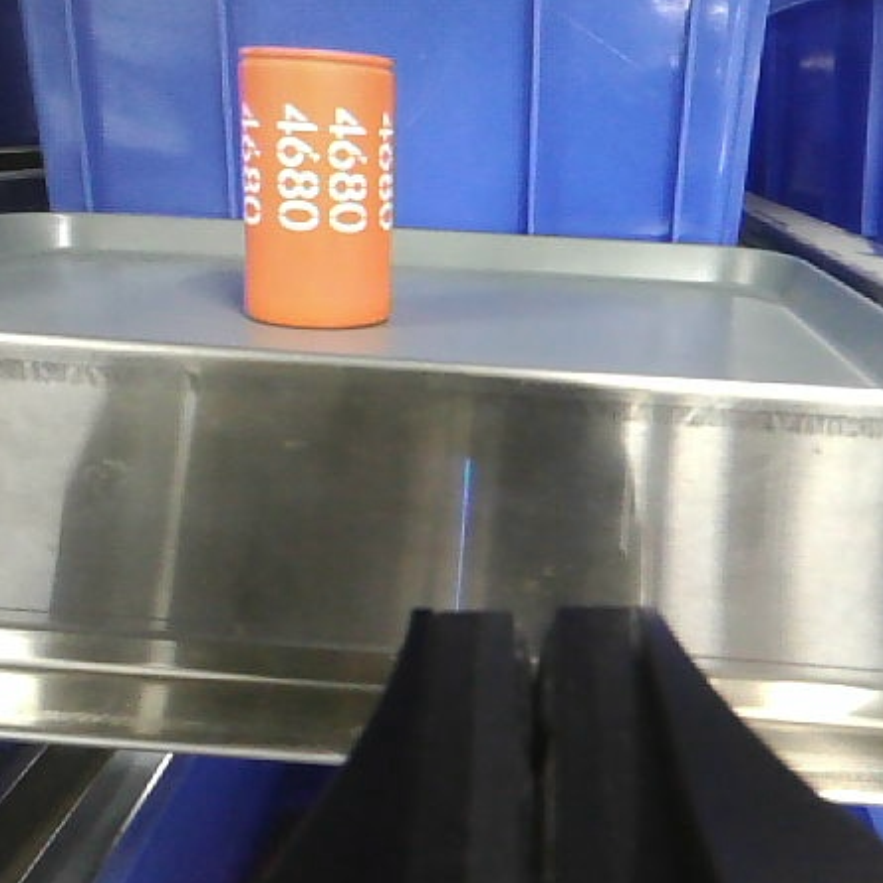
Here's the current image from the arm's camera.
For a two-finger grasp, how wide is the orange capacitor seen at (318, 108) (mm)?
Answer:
46 mm.
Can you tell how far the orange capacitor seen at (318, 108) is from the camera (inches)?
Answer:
11.3 in.
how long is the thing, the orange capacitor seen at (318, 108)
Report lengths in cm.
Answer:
8.1 cm.
